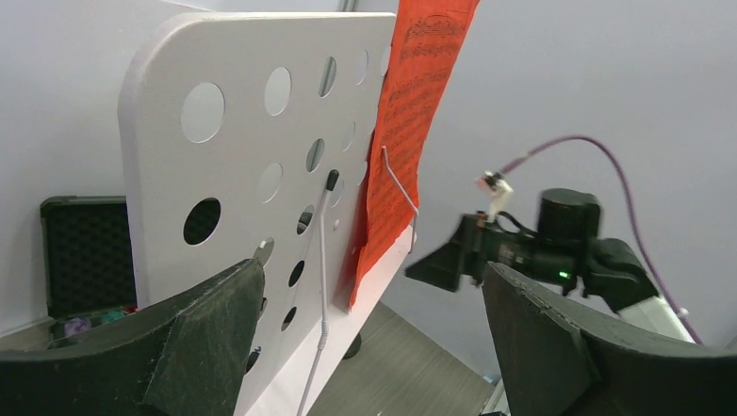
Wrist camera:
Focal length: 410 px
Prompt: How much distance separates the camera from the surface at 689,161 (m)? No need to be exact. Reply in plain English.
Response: Estimated at 0.70 metres.

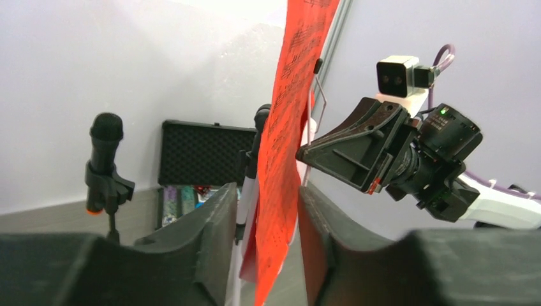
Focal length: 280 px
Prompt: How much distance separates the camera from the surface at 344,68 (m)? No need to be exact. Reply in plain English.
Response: Estimated at 1.08 metres.

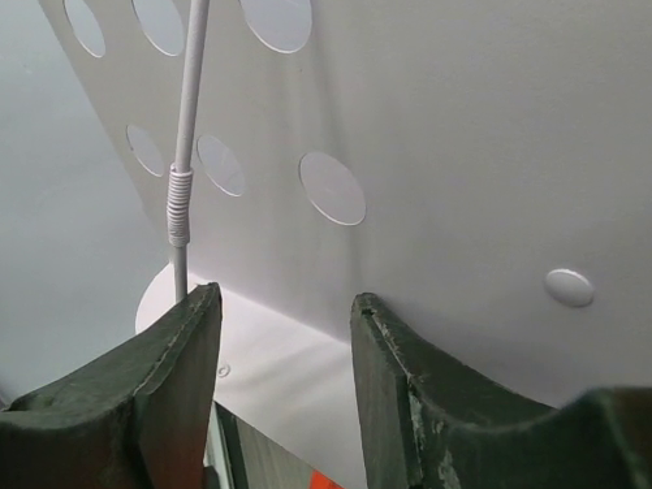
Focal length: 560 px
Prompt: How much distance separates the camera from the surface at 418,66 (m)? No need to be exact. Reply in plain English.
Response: Estimated at 0.10 metres.

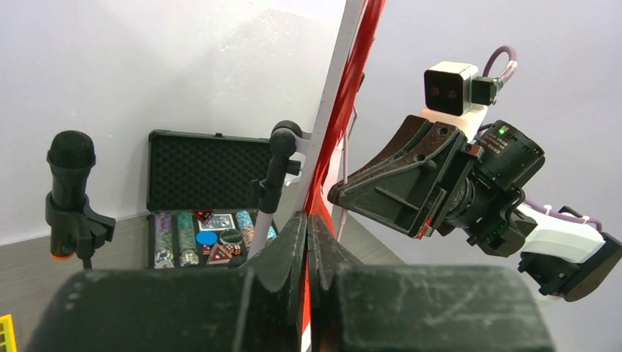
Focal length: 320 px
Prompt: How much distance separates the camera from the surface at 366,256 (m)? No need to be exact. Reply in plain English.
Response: Estimated at 0.99 metres.

